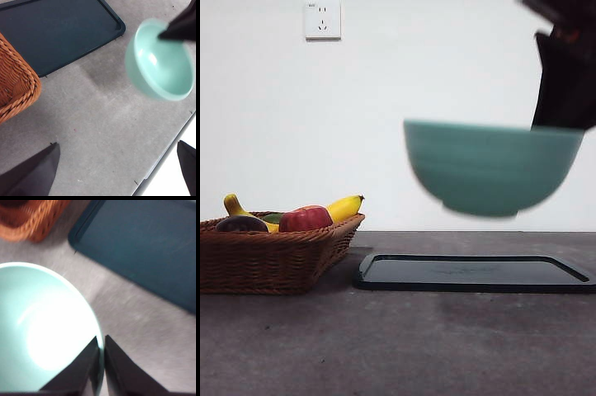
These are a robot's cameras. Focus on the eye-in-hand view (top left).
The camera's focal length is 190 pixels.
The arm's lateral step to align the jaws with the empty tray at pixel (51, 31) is 5 inches left.
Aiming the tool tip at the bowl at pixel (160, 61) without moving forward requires 3 inches right and 0 inches up.
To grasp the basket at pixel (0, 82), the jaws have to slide left.
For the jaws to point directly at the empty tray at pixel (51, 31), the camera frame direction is up.
